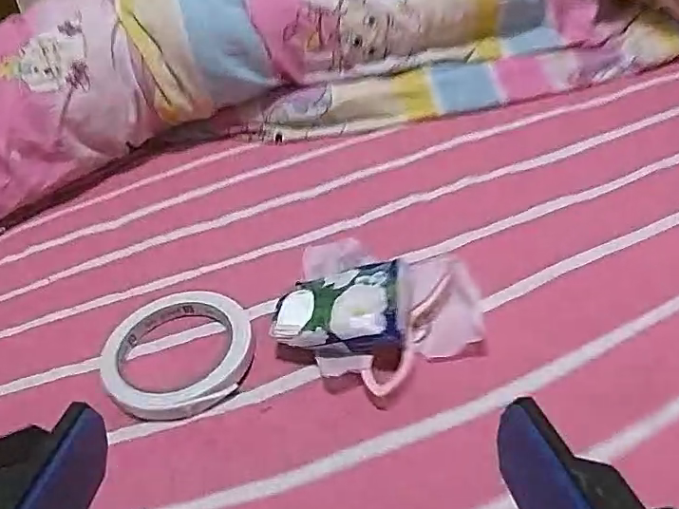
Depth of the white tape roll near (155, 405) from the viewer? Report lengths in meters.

~0.329 m

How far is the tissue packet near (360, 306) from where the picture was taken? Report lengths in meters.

~0.324 m

